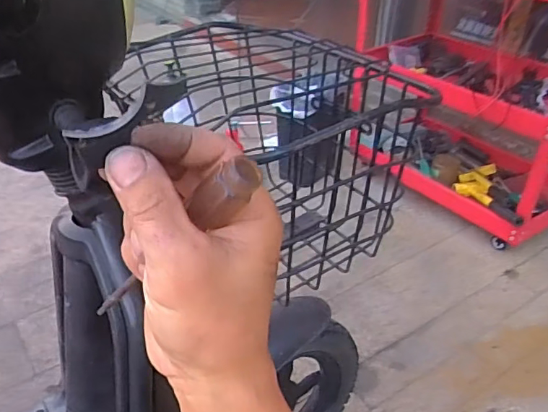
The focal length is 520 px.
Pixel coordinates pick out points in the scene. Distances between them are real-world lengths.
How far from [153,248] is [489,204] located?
130.0 cm

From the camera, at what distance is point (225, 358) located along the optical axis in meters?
0.216

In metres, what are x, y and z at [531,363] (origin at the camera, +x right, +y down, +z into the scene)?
(0.556, 0.344, 1.117)

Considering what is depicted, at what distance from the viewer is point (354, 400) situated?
1.028 metres

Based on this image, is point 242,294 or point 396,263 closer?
point 242,294

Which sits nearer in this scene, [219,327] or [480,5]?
[219,327]

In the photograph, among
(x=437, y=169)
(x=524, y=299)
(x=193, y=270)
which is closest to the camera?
(x=193, y=270)

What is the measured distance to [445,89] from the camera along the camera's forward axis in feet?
4.402

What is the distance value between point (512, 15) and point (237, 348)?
5.284 ft

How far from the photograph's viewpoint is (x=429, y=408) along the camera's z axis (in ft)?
3.540

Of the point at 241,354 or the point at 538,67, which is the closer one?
the point at 241,354

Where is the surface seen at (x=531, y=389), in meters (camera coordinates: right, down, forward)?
(0.543, 0.391, 1.087)

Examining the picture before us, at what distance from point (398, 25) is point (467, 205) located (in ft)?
2.411

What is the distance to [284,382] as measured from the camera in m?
0.851

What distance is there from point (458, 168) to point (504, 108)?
0.303 meters

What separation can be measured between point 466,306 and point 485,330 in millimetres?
70

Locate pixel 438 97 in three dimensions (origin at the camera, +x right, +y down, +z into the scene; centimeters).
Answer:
(14.8, -9.6, 47.8)

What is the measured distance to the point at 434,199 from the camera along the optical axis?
1.408 meters

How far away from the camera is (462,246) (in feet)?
4.408

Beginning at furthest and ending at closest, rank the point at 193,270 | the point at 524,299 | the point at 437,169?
the point at 437,169 > the point at 524,299 > the point at 193,270

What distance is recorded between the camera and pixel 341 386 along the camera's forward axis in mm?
895

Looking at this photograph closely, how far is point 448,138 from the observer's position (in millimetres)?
1622

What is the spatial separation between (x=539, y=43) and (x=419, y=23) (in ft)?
1.368
